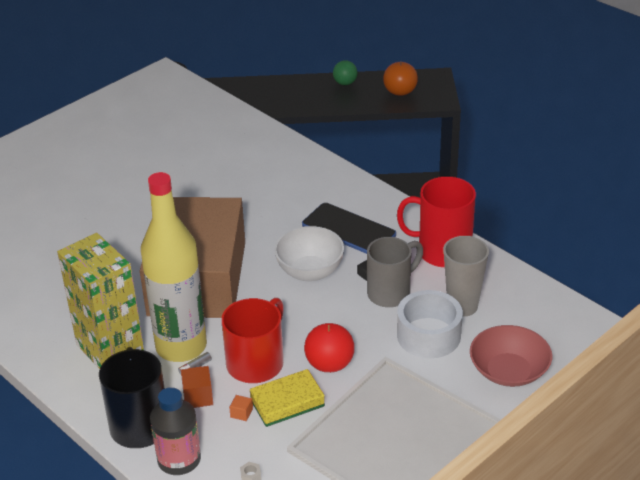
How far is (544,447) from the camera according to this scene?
1199mm

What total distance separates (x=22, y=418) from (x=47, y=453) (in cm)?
13.6

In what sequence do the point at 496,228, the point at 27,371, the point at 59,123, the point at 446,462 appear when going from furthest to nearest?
the point at 496,228 > the point at 59,123 > the point at 27,371 > the point at 446,462

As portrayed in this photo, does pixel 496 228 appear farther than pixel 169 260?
Yes

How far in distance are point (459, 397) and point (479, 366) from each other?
63mm

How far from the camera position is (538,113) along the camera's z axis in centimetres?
395.4

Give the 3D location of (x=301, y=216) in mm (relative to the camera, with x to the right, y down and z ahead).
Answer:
(-30, -39, 2063)

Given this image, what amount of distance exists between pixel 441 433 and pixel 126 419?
16.55 inches

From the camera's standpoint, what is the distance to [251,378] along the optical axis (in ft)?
5.794

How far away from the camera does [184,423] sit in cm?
159.8

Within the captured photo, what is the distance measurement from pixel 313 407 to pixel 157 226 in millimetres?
328

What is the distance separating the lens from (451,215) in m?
1.889

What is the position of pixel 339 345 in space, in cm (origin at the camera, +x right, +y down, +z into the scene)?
(2.7, 14.7, 174.5)

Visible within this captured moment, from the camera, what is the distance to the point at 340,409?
172.6 centimetres

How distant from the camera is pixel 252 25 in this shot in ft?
14.516

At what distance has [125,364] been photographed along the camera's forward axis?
169.2 centimetres

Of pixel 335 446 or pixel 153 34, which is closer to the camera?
pixel 335 446
